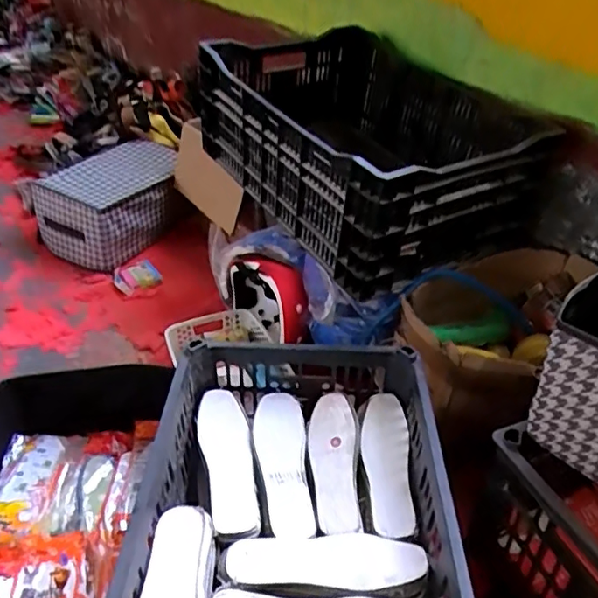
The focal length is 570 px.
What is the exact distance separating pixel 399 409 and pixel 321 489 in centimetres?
17.2

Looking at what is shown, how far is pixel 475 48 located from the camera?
1.081 m

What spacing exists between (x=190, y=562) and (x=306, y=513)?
0.517 ft

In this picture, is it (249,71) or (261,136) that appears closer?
(261,136)

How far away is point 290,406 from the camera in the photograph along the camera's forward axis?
0.844m

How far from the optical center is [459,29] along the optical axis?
1.085 meters

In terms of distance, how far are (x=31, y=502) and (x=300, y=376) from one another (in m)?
0.464

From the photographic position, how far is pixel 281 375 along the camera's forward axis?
85.5 centimetres

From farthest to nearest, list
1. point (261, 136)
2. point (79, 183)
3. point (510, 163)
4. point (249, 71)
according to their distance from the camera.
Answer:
point (79, 183), point (249, 71), point (261, 136), point (510, 163)

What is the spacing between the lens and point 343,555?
2.156ft

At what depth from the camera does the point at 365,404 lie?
863 millimetres

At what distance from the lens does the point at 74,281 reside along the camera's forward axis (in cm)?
152.2

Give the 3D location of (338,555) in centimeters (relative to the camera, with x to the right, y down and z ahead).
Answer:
(4.6, 29.7, 65.8)

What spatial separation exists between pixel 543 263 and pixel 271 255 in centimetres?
53.1

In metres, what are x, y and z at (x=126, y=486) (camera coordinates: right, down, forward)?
(-0.277, 0.301, 0.910)

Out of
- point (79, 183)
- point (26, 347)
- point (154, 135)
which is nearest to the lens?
point (26, 347)

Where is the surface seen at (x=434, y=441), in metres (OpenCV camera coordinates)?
(0.169, 0.177, 0.704)

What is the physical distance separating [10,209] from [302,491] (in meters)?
1.793

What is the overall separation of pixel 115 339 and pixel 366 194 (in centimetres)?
76.0

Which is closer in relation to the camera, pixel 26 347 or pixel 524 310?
pixel 524 310

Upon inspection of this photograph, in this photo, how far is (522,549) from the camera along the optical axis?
2.427 ft

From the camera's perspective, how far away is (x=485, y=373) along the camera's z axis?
840 millimetres

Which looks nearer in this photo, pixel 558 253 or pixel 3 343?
pixel 558 253
